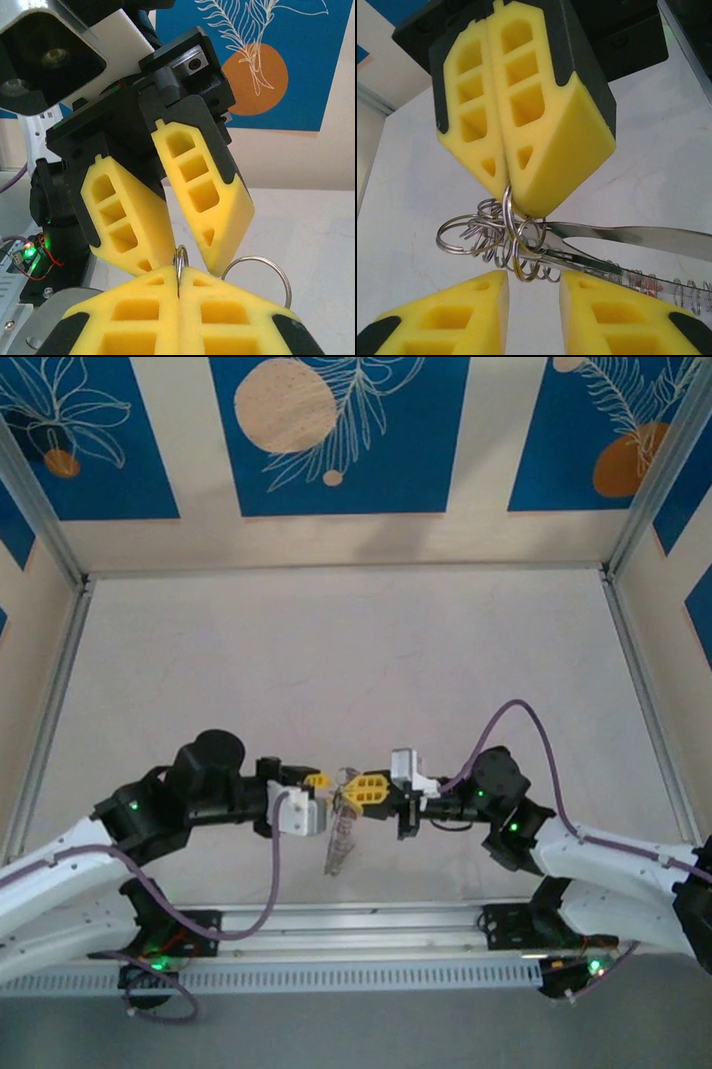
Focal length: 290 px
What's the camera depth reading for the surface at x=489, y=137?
0.086 m
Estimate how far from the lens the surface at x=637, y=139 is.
0.338 m
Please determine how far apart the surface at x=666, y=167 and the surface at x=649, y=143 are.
0.036 m
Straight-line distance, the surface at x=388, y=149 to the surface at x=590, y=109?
0.740 m
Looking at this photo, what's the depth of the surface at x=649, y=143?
0.327 m
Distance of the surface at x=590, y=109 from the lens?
0.080 m
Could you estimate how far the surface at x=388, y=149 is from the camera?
0.714 m
